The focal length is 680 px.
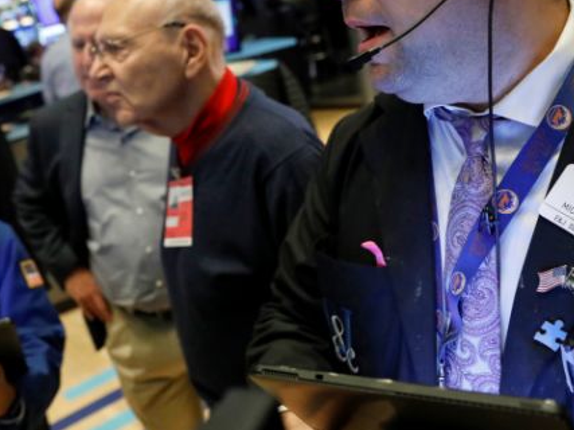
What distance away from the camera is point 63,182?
2.38m

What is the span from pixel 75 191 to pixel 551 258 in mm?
1703

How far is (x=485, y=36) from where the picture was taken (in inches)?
42.5

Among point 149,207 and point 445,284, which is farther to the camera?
point 149,207

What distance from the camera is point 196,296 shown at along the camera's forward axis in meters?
1.87

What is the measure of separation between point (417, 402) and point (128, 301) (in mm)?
1686

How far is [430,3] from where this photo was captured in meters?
1.06

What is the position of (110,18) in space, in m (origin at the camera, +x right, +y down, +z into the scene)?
(-0.51, -0.57, 1.88)

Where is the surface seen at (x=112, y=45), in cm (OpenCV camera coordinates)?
(-49, -48, 185)

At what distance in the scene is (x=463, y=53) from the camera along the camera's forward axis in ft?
3.56

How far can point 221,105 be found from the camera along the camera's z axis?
1.89 meters

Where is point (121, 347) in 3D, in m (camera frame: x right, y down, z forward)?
(-0.59, 0.48, 2.40)

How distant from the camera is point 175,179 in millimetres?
1949

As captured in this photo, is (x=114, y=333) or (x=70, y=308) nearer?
(x=114, y=333)

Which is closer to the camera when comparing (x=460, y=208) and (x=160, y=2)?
(x=460, y=208)

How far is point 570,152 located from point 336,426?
52cm

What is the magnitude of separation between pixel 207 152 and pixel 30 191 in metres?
1.08

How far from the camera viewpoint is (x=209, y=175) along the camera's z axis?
1.84 m

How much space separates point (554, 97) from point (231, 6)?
586cm

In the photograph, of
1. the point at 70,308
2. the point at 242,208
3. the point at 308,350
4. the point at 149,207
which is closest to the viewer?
the point at 308,350

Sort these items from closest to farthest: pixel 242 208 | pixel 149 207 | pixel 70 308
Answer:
pixel 242 208 → pixel 149 207 → pixel 70 308

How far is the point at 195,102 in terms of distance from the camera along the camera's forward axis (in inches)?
74.6

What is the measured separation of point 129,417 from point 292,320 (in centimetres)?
240
